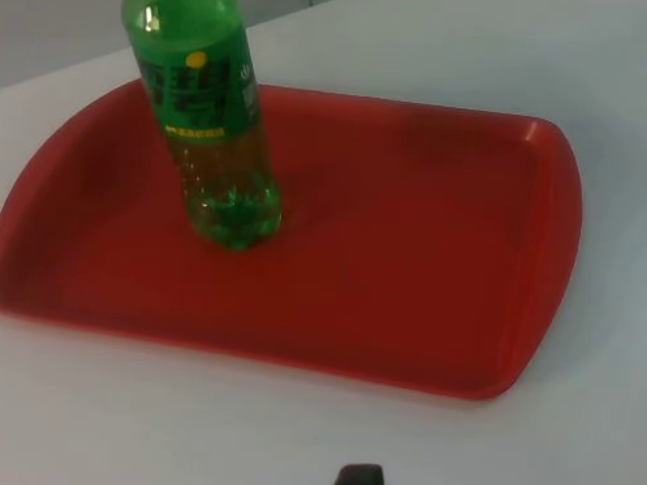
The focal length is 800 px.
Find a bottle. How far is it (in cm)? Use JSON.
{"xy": [182, 17], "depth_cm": 42.3}
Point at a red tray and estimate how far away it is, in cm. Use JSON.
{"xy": [417, 267], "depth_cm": 52.6}
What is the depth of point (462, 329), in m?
0.492
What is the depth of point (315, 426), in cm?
45.4
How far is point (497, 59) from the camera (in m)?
0.681
